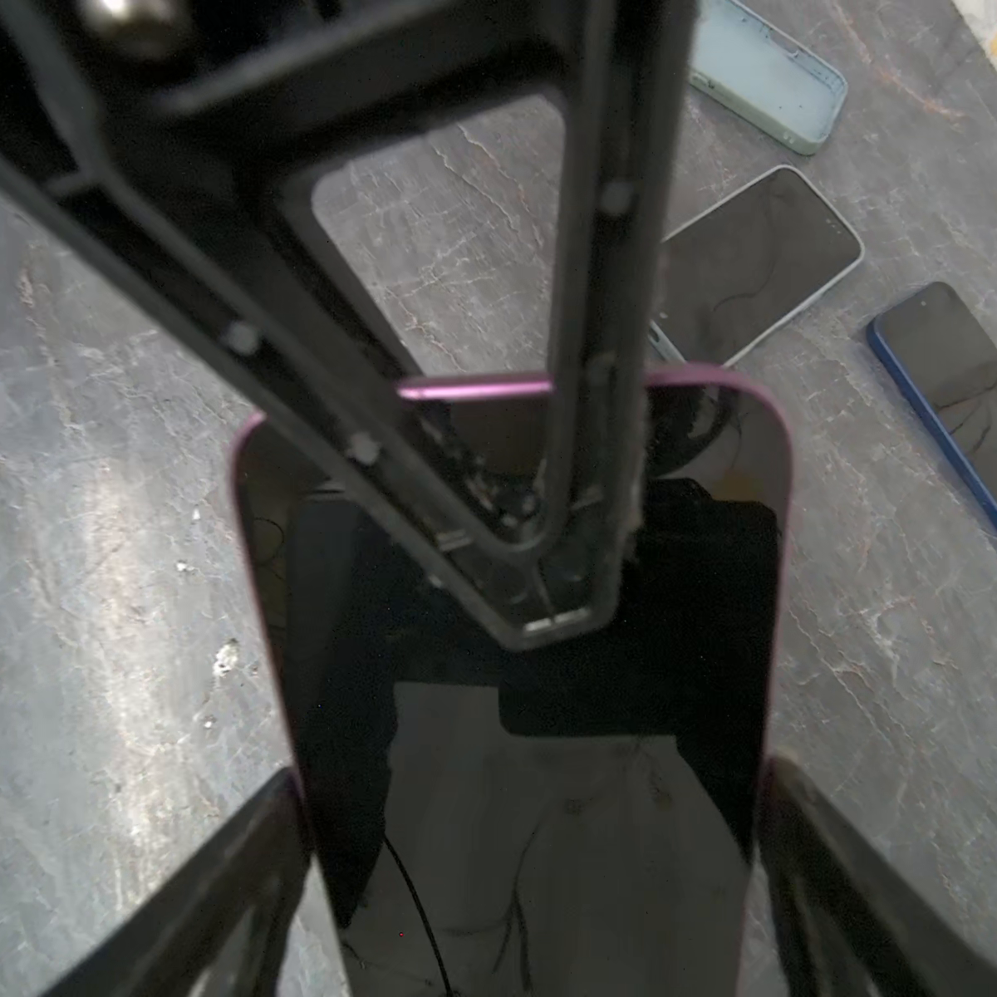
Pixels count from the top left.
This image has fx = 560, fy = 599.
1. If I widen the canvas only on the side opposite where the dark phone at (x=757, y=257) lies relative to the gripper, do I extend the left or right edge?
left
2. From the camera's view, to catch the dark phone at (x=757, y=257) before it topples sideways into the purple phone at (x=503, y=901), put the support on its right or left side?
left
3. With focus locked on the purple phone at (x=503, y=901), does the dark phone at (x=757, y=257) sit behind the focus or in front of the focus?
behind the focus
